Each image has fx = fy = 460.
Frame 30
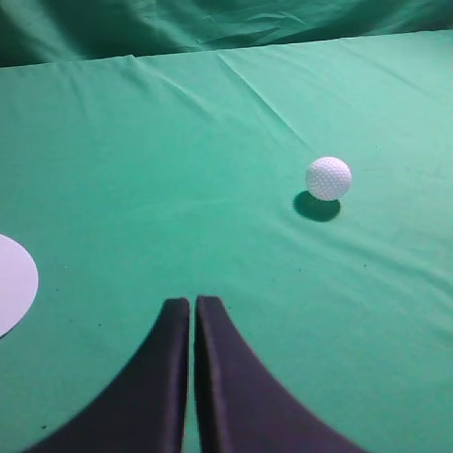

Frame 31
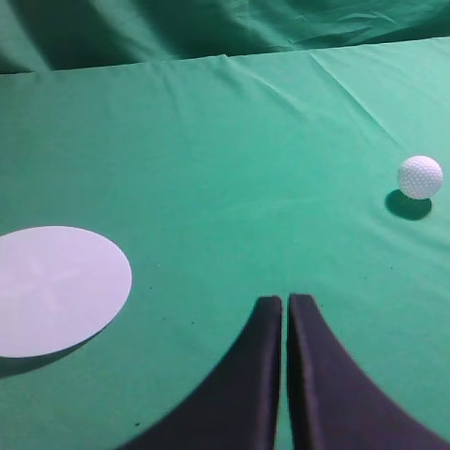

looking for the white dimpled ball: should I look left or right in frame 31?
Right
